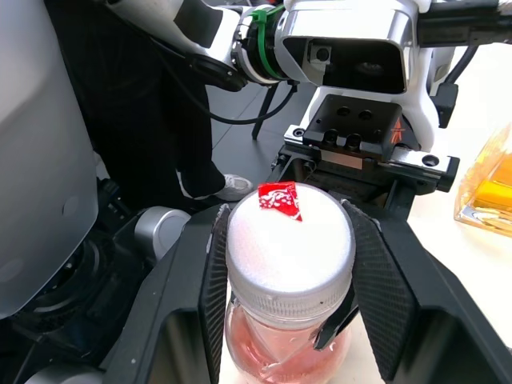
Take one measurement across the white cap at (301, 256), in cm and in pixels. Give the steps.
True size ~ 3.4 cm
Endpoints: (226, 256), (354, 256)
Size in pixels = 354 - 226 = 128 px
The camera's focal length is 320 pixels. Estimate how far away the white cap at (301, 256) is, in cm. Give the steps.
Depth = focal length * true size / size in pixels = 320 * 3.4 / 128 = 8.5 cm
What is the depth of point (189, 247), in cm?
7.5
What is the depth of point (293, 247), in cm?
8.3
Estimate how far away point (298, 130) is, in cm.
14.5
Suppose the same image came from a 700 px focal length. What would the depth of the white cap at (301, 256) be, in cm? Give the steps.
Depth = focal length * true size / size in pixels = 700 * 3.4 / 128 = 18.6 cm
